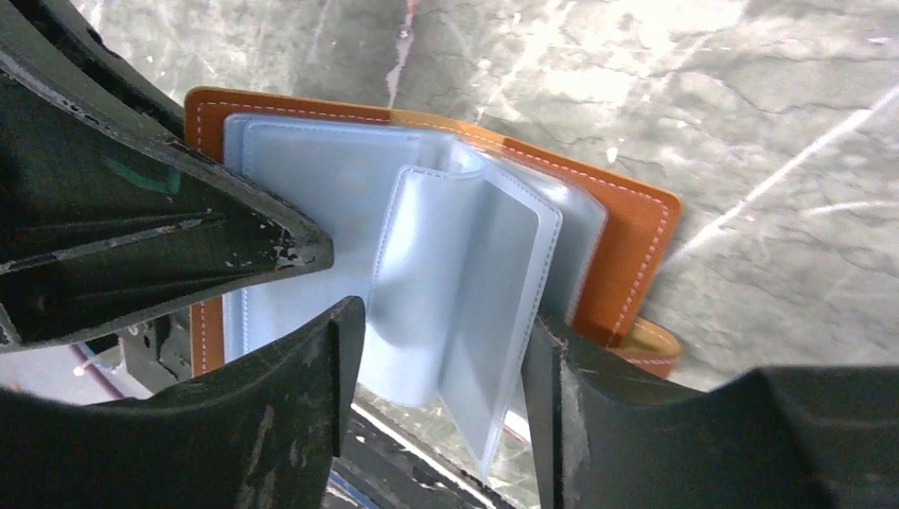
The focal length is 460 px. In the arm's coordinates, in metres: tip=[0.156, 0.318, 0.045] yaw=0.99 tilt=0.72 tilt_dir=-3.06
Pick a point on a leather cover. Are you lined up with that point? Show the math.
Leather cover: at (641, 206)
Going straight down, the gripper lands at: (448, 304)
Gap right in the picture ≈ 0.053 m
Gap up in the picture ≈ 0.034 m
Picture right, in the arm's axes = (cos(yaw), sin(yaw)) = (cos(0.99), sin(0.99)) = (0.549, 0.836)
Picture up, in the arm's axes = (-sin(yaw), cos(yaw)) = (-0.836, 0.549)
Move = gap right × picture right + gap up × picture up = 0.053 × (0.549, 0.836) + 0.034 × (-0.836, 0.549) = (0.001, 0.063) m
Goal = tip + move = (0.156, 0.318) + (0.001, 0.063) = (0.157, 0.381) m
Length of the move = √(0.001² + 0.063²) = 0.063 m
Lined up (within 0.02 m)? 0.063 ≥ 0.02, so no
